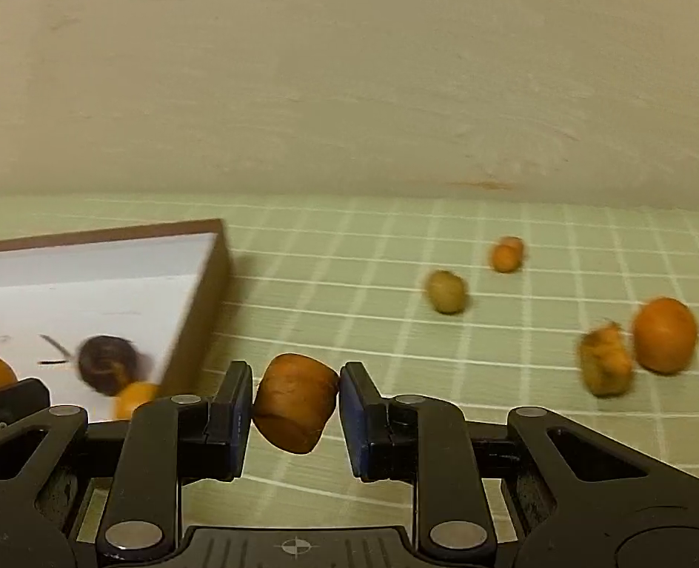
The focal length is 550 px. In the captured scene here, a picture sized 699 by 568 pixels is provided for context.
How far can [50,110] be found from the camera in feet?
1.861

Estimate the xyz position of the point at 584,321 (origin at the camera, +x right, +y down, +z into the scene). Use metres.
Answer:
(0.149, 0.026, 0.330)

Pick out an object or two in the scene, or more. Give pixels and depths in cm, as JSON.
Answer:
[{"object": "green checked tablecloth", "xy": [544, 378], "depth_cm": 29.4}, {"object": "brownish fruit chunk", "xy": [295, 411], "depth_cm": 12.4}]

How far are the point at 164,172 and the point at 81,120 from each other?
123 mm

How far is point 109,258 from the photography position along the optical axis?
40.8 cm

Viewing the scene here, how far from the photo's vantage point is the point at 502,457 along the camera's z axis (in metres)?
0.090

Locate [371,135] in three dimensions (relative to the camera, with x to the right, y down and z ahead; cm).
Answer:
(2.1, -13.5, 49.8)

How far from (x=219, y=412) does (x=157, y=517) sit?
40 mm

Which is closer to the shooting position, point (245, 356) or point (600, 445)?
point (600, 445)

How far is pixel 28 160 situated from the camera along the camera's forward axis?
61.5 centimetres

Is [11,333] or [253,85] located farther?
[253,85]

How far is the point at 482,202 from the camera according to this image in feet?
1.559

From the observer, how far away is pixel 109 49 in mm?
509

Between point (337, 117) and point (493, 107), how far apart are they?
144 mm

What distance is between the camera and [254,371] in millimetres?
321

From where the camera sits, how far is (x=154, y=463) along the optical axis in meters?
0.073

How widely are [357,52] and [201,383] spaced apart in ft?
1.026

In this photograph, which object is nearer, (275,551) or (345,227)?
(275,551)
